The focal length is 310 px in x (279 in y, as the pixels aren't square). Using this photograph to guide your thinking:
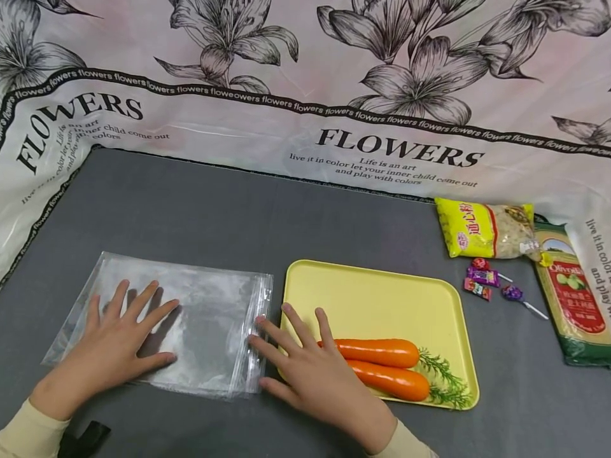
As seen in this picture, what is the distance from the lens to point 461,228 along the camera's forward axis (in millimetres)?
636

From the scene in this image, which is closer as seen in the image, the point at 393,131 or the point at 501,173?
the point at 393,131

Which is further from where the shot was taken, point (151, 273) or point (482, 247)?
point (482, 247)

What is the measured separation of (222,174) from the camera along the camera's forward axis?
2.136 feet

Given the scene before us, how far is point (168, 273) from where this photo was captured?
51.2 centimetres

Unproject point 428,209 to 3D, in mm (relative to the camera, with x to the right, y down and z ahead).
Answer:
(255, -46, 693)

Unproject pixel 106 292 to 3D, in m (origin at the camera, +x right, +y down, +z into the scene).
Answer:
(-0.319, 0.114, 0.458)

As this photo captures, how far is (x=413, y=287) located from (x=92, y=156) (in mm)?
686

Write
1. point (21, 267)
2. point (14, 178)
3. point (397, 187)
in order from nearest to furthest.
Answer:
1. point (14, 178)
2. point (21, 267)
3. point (397, 187)

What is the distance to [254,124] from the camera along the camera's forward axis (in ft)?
1.829

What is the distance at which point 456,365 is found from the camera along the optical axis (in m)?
0.519

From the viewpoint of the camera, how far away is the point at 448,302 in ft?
1.868

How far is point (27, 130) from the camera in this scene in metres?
0.410

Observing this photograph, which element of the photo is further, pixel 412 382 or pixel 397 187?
pixel 397 187

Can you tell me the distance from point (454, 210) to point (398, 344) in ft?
1.081

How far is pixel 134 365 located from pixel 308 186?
48.5 cm

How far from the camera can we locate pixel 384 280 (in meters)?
0.557

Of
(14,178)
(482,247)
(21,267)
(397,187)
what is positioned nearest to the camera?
(14,178)

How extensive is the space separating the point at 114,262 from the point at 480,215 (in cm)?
69.0

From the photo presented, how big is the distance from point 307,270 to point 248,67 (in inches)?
14.57

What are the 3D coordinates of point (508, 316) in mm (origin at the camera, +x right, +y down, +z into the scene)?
(355, 173, 602)

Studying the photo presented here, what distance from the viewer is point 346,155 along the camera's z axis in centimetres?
62.4

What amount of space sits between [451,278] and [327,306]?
0.257 m
